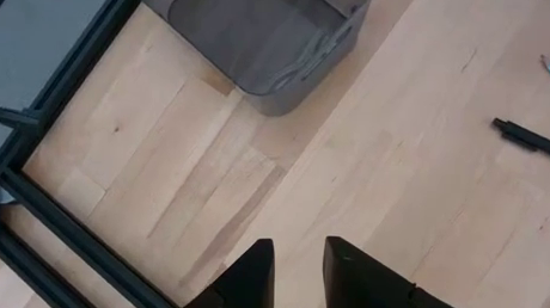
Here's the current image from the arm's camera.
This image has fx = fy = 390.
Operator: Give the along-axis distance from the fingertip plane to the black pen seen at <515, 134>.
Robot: 22.4cm in the pointing direction.
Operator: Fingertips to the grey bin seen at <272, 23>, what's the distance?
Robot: Close to 32.9cm.
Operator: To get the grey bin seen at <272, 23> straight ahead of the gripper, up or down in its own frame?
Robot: Move the gripper up.
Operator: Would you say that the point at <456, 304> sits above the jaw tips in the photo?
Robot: No.
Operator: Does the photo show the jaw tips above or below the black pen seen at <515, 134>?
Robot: The jaw tips appear below the black pen seen at <515, 134> in the photo.
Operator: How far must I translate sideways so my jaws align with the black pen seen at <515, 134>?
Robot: 20.6cm right, roughly.
